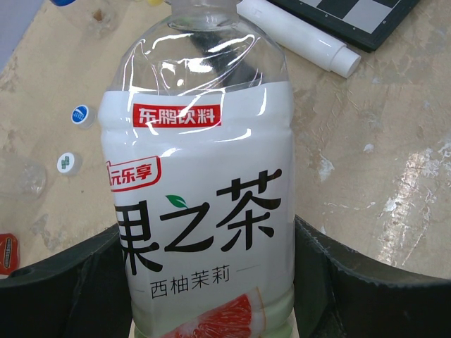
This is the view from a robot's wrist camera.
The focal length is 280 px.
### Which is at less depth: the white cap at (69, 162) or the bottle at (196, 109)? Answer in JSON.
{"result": "bottle"}

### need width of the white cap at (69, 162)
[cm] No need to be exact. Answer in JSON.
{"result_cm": 3}

